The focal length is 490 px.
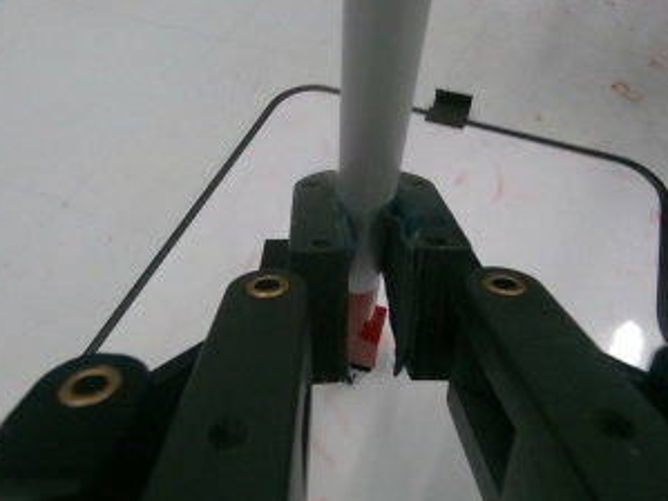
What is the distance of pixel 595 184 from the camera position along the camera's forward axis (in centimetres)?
18.1

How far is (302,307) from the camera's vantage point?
0.226ft

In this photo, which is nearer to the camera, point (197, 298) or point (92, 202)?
point (197, 298)

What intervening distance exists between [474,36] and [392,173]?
0.629 feet

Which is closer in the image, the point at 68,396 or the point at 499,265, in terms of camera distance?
the point at 68,396

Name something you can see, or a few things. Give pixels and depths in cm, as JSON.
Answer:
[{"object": "marker", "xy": [378, 101], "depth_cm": 7.5}]

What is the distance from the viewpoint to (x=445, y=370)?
0.087 m

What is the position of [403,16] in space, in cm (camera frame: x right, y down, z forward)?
(0.9, -3.2, 6.6)

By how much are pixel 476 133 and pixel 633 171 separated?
61mm

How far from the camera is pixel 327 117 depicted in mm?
206

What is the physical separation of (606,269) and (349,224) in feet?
0.357

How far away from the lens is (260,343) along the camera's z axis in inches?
2.42

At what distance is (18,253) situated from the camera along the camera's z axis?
17.4 centimetres

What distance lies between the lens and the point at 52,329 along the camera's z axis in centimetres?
15.6

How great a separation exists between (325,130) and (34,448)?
0.557 ft

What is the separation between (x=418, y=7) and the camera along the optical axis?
0.215 feet

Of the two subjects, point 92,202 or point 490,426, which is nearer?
point 490,426

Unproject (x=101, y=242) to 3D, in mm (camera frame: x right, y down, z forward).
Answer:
(-85, -3, 176)
